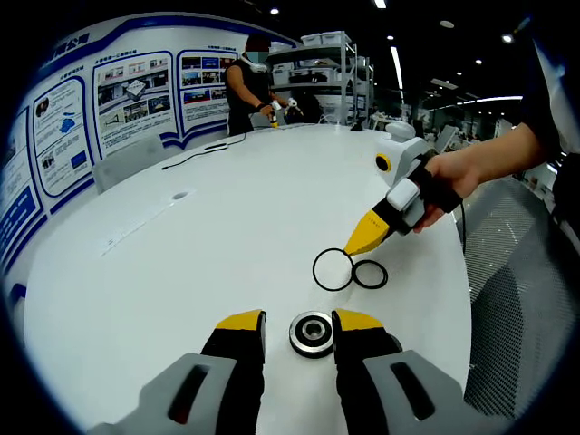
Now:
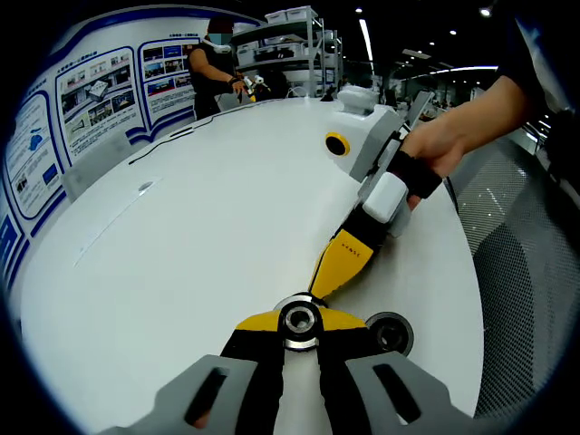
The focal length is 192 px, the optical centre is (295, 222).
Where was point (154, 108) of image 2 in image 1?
[189, 116]
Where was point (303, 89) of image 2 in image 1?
[334, 116]
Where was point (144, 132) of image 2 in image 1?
[177, 138]
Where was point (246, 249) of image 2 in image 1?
[274, 266]
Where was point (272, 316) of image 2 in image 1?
moved
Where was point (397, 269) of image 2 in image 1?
[400, 297]
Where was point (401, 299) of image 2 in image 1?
[400, 322]
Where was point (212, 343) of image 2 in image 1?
hidden
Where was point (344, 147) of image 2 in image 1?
moved
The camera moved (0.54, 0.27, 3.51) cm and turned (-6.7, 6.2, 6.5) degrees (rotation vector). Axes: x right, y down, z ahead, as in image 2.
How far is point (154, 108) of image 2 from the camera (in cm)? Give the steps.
Same point in image 1: (189, 116)
Lens distortion: too large to triangulate
Estimated depth: about 141.1 cm
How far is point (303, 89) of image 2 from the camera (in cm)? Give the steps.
Same point in image 1: (334, 116)
Lens distortion: too large to triangulate
Estimated depth: about 202.1 cm
